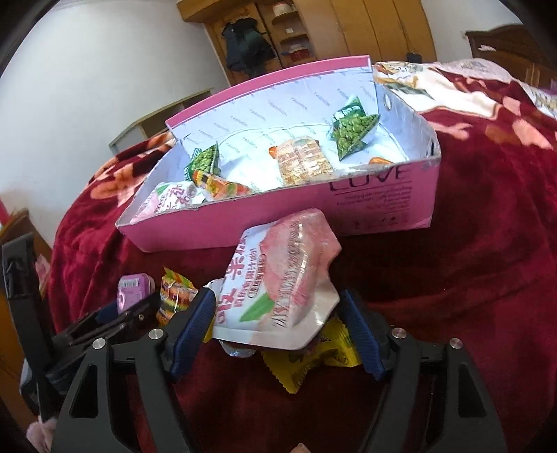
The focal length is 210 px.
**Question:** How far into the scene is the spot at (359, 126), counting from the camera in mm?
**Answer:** From where the picture was taken, the spot at (359, 126) is about 160 mm away.

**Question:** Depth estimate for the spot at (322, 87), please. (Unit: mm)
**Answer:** Judging by eye, the spot at (322, 87) is 190 mm from the camera.

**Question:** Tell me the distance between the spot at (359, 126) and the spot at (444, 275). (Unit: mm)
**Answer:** The distance of the spot at (359, 126) from the spot at (444, 275) is about 137 mm.

